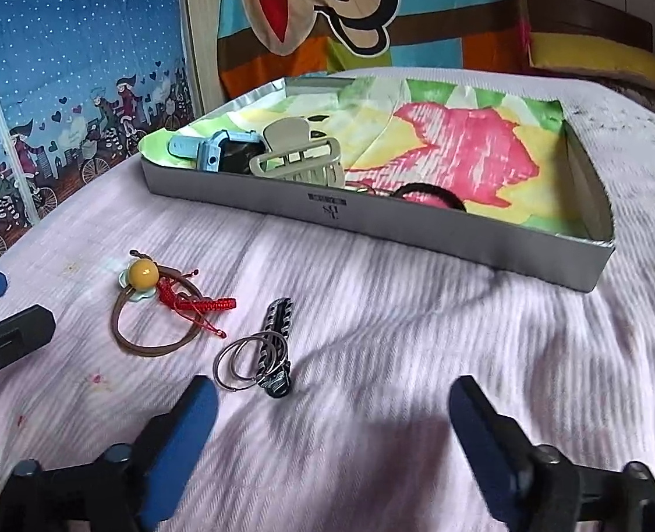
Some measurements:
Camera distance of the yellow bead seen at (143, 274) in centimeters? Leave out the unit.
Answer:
18.0
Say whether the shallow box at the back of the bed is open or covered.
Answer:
The shallow box is open, with its contents showing.
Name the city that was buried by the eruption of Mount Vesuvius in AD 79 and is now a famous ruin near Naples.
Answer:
The city was Pompeii.
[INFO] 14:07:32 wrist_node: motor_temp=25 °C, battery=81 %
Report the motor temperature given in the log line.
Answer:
The log line gives the motor temperature as 25 °C.
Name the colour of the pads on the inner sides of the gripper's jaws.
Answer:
The pads on the gripper's jaws are blue.
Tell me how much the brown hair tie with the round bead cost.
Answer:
I can't tell what the hair tie cost from a photo.
